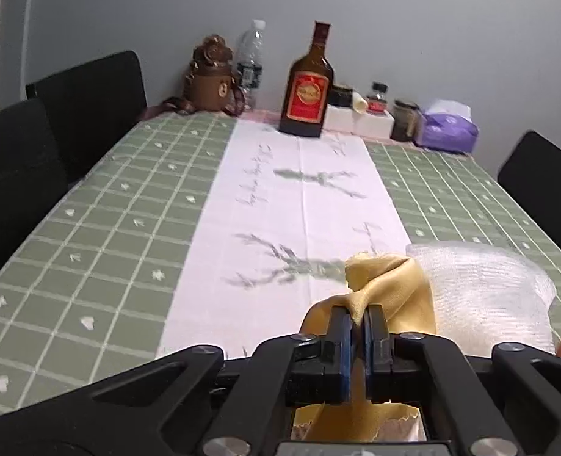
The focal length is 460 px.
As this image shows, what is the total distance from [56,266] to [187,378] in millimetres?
434

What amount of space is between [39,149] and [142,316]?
30.2 centimetres

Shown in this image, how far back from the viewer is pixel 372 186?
2.660 ft

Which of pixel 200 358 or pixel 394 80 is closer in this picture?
pixel 200 358

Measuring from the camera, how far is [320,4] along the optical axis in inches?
39.87

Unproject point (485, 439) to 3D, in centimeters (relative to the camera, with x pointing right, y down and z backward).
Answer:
(3.0, 3.3, -5.9)

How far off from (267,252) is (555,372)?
48.5 cm

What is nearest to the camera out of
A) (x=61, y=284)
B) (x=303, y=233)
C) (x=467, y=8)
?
(x=61, y=284)

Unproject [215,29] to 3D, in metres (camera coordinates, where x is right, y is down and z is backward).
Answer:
(-0.176, -0.483, -1.045)

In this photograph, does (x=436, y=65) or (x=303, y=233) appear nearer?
(x=303, y=233)

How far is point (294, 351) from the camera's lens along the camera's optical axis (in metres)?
0.104

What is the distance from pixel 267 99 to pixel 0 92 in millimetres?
810

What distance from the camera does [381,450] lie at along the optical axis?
2.40 inches

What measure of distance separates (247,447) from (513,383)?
0.175ft

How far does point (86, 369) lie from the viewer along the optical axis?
0.349m

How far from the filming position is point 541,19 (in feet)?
3.259

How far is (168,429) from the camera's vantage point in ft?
0.232

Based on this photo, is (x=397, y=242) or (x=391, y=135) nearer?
(x=397, y=242)

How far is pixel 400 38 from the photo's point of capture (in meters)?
1.047

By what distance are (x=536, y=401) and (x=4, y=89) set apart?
1.420 metres

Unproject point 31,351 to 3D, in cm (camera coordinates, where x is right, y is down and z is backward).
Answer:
(-22.3, 10.8, -34.8)

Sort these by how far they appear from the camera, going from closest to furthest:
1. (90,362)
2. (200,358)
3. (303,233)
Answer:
(200,358) < (90,362) < (303,233)

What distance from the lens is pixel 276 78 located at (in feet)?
3.616
